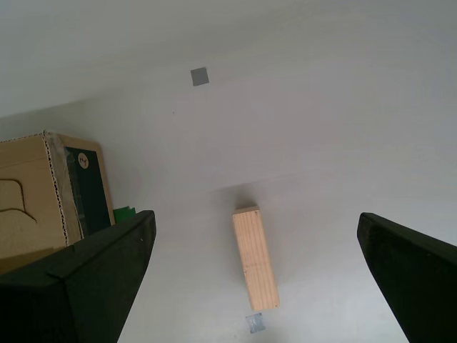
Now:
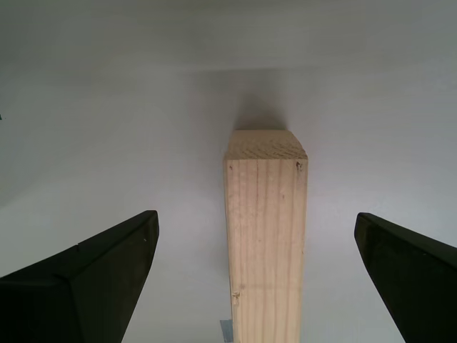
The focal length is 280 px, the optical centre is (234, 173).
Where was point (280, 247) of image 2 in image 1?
[258, 245]
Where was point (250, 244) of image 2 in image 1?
[246, 246]
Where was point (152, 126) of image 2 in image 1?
[201, 214]
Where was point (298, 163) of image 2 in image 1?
[255, 211]
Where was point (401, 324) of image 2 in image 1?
on the gripper
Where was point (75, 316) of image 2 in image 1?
on the gripper
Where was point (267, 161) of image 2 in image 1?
[245, 213]
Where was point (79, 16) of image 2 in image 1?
[171, 177]
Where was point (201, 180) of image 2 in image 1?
[225, 235]
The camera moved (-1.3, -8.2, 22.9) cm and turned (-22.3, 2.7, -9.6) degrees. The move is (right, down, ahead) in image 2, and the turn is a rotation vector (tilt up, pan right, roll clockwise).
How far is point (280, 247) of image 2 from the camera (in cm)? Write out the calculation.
In image 1: (258, 245)
Lens distortion: small
Corrected for the turn = (258, 245) rotated by (22.3, -2.7, 9.6) degrees = (241, 137)
Shift in y = 137 − 247 = -110 px
Pixels from centre = 137 − 173 = -36 px
Depth = (focal length × move down − pixels from centre × move ahead) / shift = (280 × (-8.2) − (-36) × 22.9) / (-110) = (-2296 − (-824.4)) / (-110) = -1471.6 / (-110) = 13.4 cm
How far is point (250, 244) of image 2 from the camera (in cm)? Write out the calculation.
In image 1: (246, 246)
Lens distortion: small
Corrected for the turn = (246, 246) rotated by (22.3, -2.7, 9.6) degrees = (230, 136)
Shift in y = 136 − 244 = -108 px
Pixels from centre = 136 − 173 = -37 px
Depth = (focal length × move down − pixels from centre × move ahead) / shift = (280 × (-8.2) − (-37) × 22.9) / (-108) = (-2296 − (-847.3)) / (-108) = -1448.7 / (-108) = 13.4 cm
